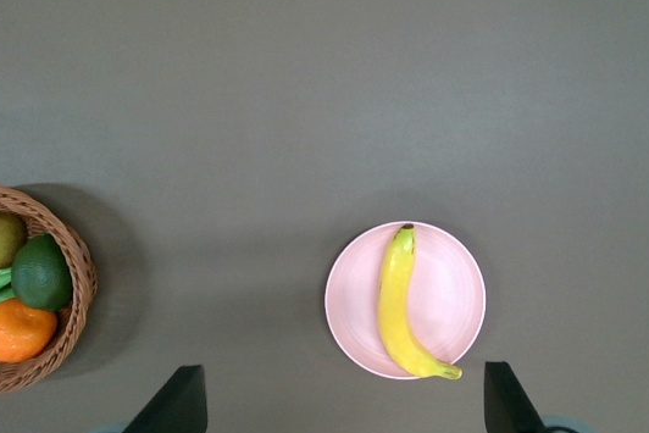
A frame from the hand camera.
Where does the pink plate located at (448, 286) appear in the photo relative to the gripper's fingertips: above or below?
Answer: above
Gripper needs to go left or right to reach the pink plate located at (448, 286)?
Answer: right
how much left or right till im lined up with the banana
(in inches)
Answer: right 2
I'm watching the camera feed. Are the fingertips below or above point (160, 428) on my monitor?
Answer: above
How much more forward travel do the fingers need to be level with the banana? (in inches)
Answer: 15
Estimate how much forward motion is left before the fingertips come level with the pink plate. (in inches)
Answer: 16
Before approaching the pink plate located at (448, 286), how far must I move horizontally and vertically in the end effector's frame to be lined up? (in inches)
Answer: right 4, down 4
